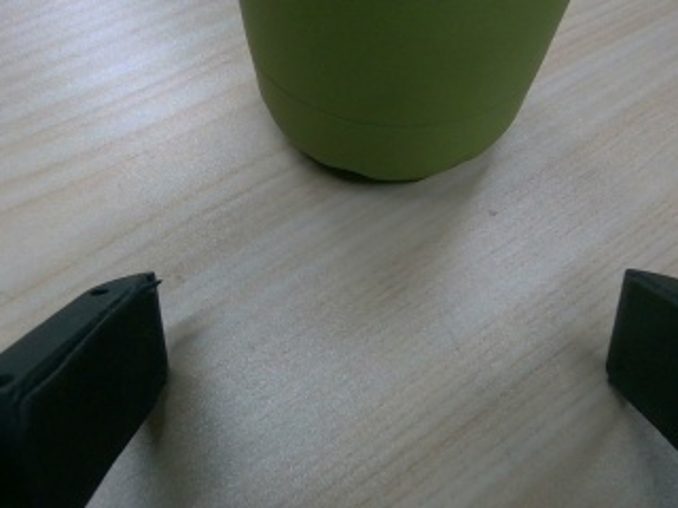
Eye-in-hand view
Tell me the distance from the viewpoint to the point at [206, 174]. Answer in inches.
About 5 inches.
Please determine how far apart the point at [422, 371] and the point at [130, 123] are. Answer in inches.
About 4 inches.
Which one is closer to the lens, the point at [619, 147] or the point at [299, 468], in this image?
The point at [299, 468].
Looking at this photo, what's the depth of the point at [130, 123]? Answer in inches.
About 5 inches.
